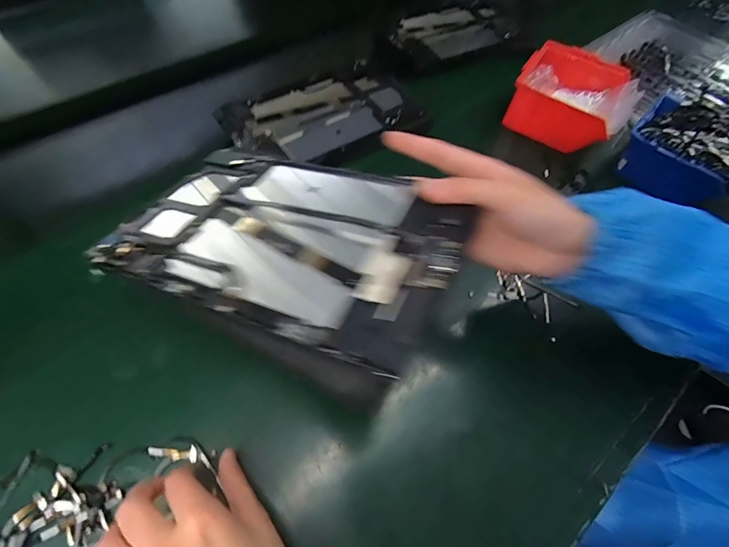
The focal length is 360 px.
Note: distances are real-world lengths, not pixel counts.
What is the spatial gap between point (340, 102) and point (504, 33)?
0.324 metres

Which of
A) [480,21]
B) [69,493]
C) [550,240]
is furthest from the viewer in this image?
[480,21]

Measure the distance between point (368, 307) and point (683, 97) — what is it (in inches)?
22.84

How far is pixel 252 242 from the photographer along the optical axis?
0.805ft

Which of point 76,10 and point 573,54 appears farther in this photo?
point 76,10

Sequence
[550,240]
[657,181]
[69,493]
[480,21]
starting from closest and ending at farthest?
[550,240]
[69,493]
[657,181]
[480,21]

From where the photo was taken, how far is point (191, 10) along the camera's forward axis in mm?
1060

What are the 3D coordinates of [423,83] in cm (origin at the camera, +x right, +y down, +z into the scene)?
(8.8, -28.4, 53.3)

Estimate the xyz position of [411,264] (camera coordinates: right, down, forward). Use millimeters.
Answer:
(28, -5, 211)

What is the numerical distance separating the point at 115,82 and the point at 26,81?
0.500 ft

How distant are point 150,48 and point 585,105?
85.5 centimetres

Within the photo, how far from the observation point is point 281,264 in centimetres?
22.7

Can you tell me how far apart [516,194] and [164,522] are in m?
0.292

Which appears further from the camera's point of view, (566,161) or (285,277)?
(566,161)

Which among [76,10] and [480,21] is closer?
[480,21]

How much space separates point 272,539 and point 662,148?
21.00 inches

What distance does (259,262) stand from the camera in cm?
23.0

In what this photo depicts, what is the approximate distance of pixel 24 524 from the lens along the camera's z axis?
9.77 inches

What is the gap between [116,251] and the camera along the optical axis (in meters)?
0.252

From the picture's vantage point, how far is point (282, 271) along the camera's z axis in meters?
0.223

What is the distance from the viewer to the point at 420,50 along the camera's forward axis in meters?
0.545

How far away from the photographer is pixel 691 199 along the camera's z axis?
453mm

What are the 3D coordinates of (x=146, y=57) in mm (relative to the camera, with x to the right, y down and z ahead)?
(-476, -470, 775)
